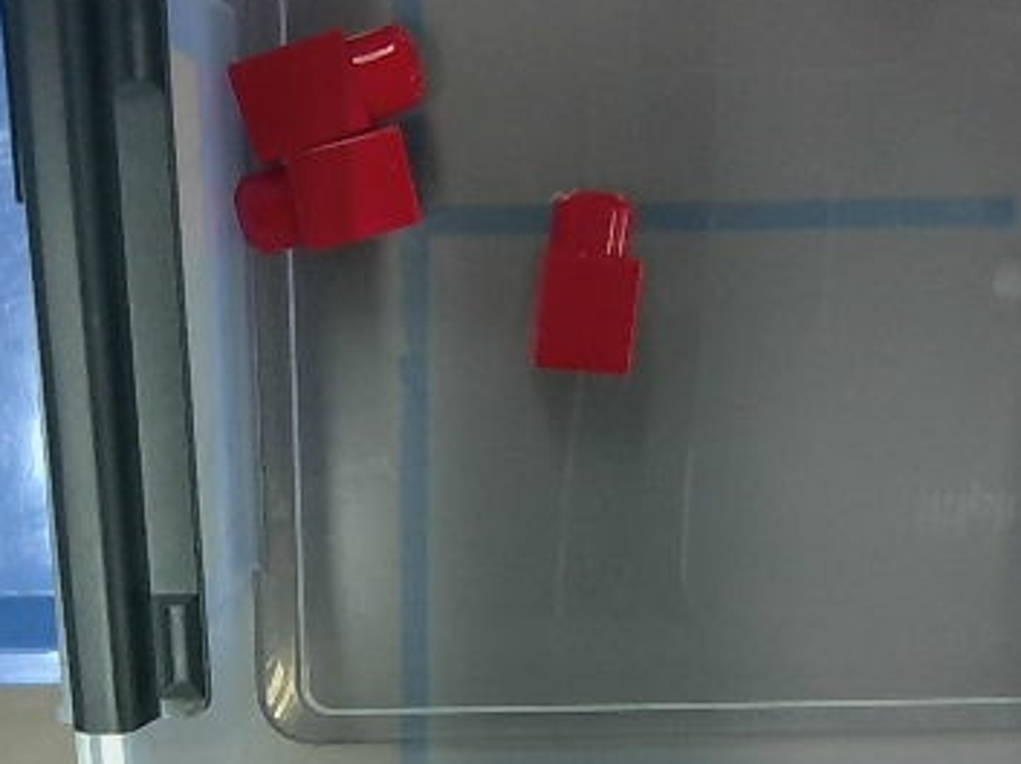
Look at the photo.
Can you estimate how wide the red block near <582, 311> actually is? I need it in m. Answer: 0.031 meters
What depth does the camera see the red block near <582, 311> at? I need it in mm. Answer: 429 millimeters
